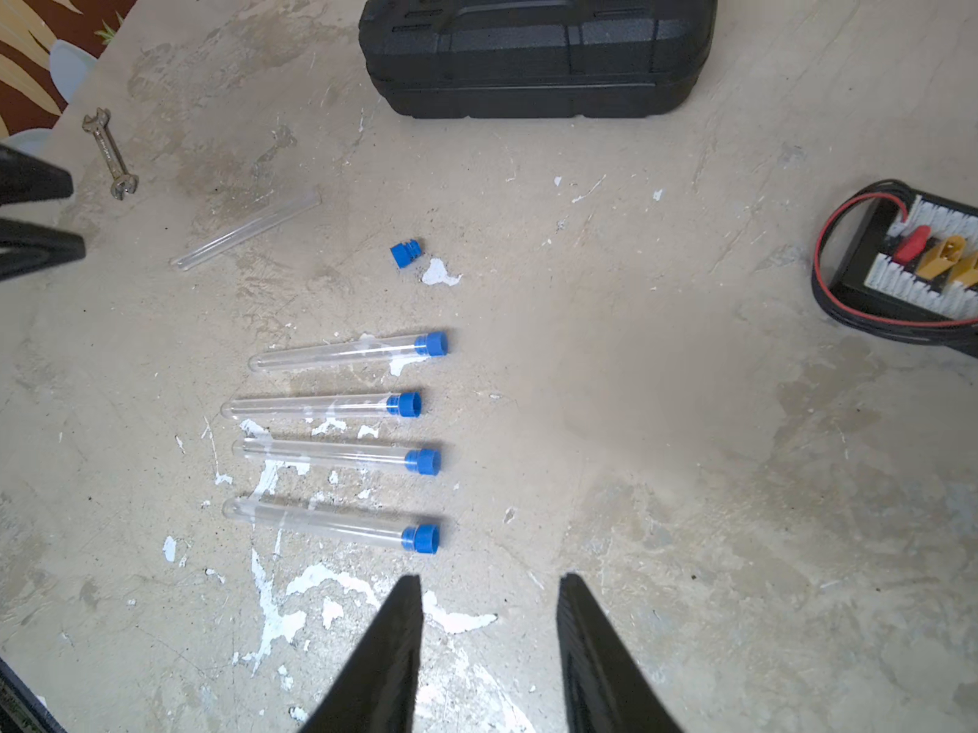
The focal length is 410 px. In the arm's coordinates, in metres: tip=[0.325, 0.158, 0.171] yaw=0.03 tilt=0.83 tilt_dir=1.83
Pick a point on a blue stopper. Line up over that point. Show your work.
Blue stopper: at (421, 459)
Spot straight below the gripper: (551, 553)
Gap right in the image ≈ -0.078 m
Gap up in the image ≈ 0.050 m
Image right, in the arm's axes = (cos(yaw), sin(yaw)) = (cos(0.03), sin(0.03)) = (1.000, 0.030)
Image up, in the arm's axes = (-sin(yaw), cos(yaw)) = (-0.030, 1.000)
Move = gap right × image right + gap up × image up = -0.078 × (1.000, 0.030) + 0.050 × (-0.030, 1.000) = (-0.080, 0.048) m
New position = tip + move = (0.325, 0.158) + (-0.080, 0.048) = (0.245, 0.206) m
Distance to move = √((-0.080)² + 0.048²) = 0.093 m
Lined up already (within 0.02 m)? 0.093 ≥ 0.02, so no
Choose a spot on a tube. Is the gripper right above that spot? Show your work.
Tube: at (351, 528)
Spot straight below the gripper: (551, 553)
Gap right in the image ≈ -0.132 m
Gap up in the image ≈ 0.012 m
Image right, in the arm's axes = (cos(yaw), sin(yaw)) = (cos(0.03), sin(0.03)) = (1.000, 0.030)
Image up, in the arm's axes = (-sin(yaw), cos(yaw)) = (-0.030, 1.000)
Move = gap right × image right + gap up × image up = -0.132 × (1.000, 0.030) + 0.012 × (-0.030, 1.000) = (-0.132, 0.008) m
New position = tip + move = (0.325, 0.158) + (-0.132, 0.008) = (0.193, 0.166) m
Distance to move = √((-0.132)² + 0.008²) = 0.132 m
Lined up (within 0.02 m)? 0.132 ≥ 0.02, so no
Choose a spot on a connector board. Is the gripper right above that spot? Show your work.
Connector board: at (950, 286)
Spot straight below the gripper: (551, 553)
Gap right in the image ≈ 0.215 m
Gap up in the image ≈ 0.128 m
Image right, in the arm's axes = (cos(yaw), sin(yaw)) = (cos(0.03), sin(0.03)) = (1.000, 0.030)
Image up, in the arm's axes = (-sin(yaw), cos(yaw)) = (-0.030, 1.000)
Move = gap right × image right + gap up × image up = 0.215 × (1.000, 0.030) + 0.128 × (-0.030, 1.000) = (0.211, 0.134) m
New position = tip + move = (0.325, 0.158) + (0.211, 0.134) = (0.536, 0.292) m
Distance to move = √(0.211² + 0.134²) = 0.250 m
Lined up (within 0.02 m)? 0.250 ≥ 0.02, so no
